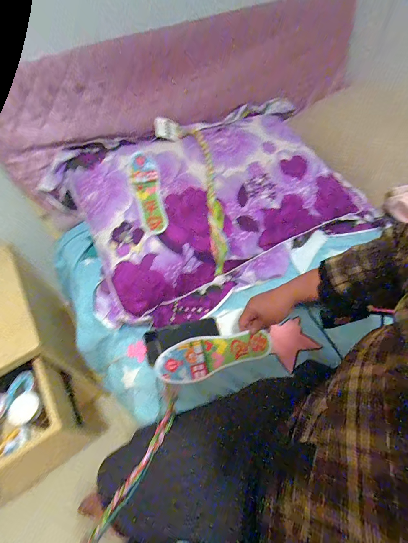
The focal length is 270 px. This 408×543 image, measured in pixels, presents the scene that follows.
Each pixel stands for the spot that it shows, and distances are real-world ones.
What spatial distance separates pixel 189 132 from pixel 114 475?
76.8 centimetres

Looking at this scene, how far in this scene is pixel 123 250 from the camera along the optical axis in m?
0.578

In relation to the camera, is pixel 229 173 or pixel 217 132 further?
pixel 217 132

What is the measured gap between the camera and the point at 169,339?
1.826 ft

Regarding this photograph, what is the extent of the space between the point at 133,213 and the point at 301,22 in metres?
0.531

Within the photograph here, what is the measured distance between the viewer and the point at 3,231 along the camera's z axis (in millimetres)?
753

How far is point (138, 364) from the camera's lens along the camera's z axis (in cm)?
53.6

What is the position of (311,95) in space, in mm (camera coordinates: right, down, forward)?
(333, -547, 829)

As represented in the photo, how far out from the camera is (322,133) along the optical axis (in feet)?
3.280

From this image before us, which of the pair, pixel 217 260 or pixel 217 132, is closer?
pixel 217 260

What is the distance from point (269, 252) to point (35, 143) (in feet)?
1.998

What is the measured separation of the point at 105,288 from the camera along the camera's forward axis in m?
0.603

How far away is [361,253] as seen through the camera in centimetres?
37.5

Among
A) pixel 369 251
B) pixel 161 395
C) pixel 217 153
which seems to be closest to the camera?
pixel 369 251

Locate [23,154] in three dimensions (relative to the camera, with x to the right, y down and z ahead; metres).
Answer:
(-0.417, -0.270, 0.619)

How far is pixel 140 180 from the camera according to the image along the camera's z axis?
61.9cm

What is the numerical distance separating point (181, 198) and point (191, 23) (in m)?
0.478

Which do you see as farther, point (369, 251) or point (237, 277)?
point (237, 277)

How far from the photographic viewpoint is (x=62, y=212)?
698 mm

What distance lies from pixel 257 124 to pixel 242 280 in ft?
1.591

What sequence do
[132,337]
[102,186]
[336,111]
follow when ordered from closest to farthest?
[132,337], [102,186], [336,111]

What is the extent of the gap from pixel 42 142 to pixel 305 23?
62.4cm

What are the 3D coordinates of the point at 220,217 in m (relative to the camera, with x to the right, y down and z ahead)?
(0.040, -0.127, 0.629)
